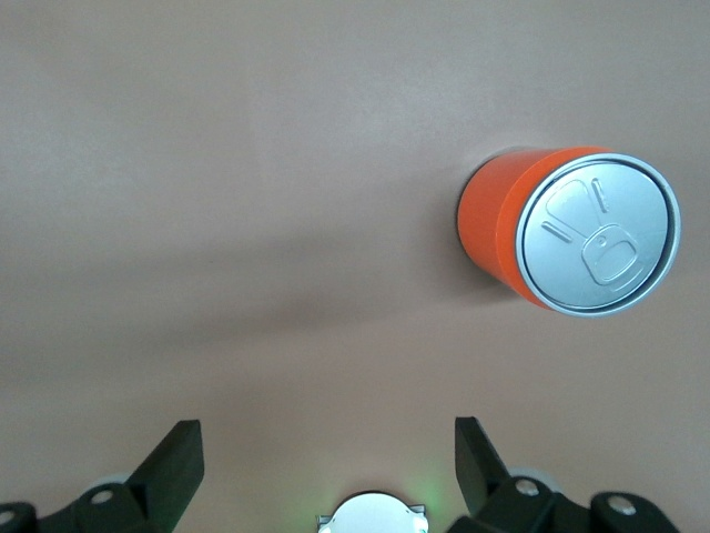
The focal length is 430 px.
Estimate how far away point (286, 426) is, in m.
0.69
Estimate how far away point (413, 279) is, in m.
0.64
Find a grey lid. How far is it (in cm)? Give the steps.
Pixel: (597, 238)
Endpoints: (517, 234), (679, 234)
Apparent size = 679 − 517 = 162 px
Physical size ≈ 16.7 cm
Distance = focal length × physical size ÷ apparent size = 430 × 16.7 ÷ 162 = 44.3 cm
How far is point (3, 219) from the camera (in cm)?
60.1
